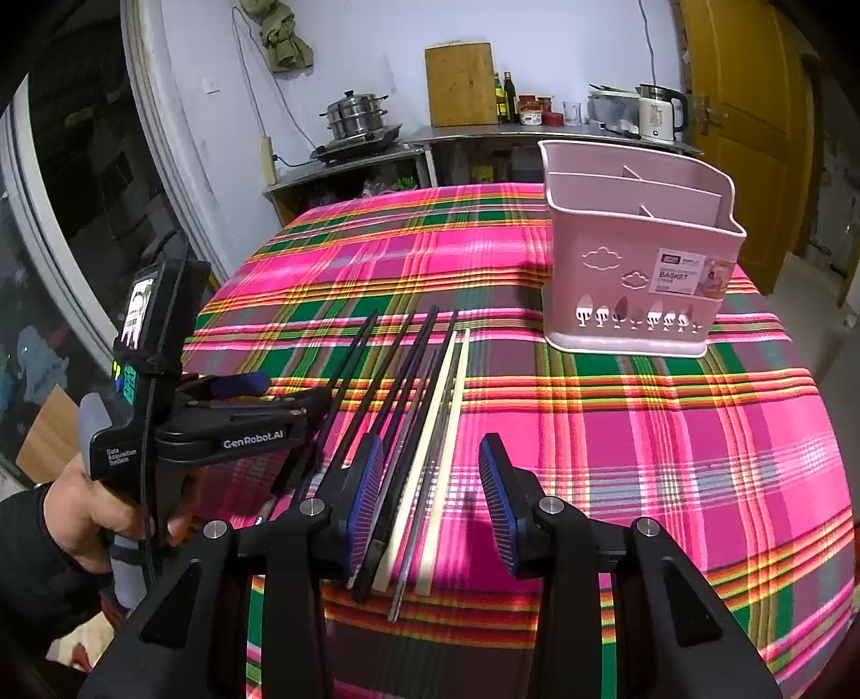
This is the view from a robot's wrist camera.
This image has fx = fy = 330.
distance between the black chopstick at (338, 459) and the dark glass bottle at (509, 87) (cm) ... 163.5
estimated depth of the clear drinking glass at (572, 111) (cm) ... 107.6
